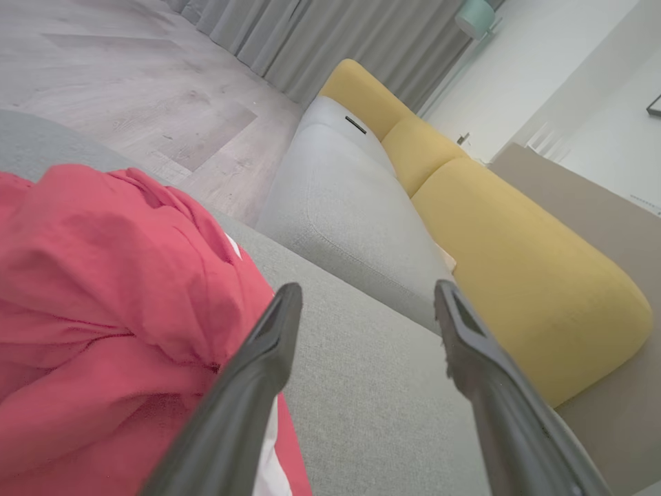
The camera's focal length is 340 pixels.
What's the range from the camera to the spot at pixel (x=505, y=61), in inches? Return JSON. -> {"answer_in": 93.9}
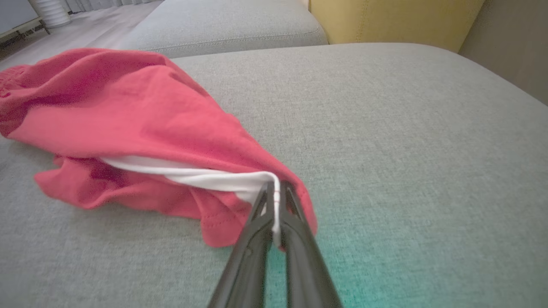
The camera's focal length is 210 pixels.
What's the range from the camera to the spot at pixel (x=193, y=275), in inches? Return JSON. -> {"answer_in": 4.6}
